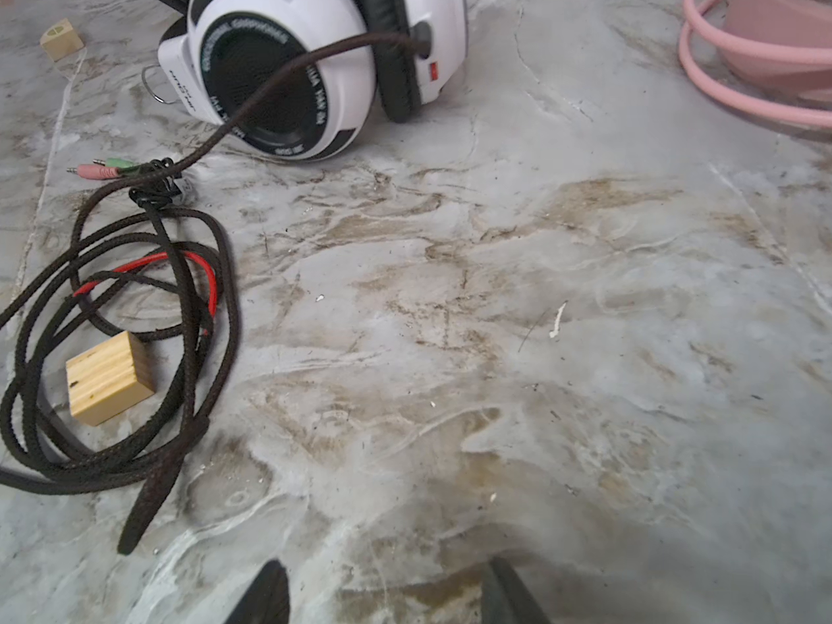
If someone crossed the wooden block at (110, 377) over to the gripper's opposite side, would it move right or left as seen by the camera?
Right
Claim one: the wooden block at (110, 377) sits left of the ear cup. Claim two: the wooden block at (110, 377) sits right of the ear cup. Which claim is false, the second claim or the first claim?
The second claim
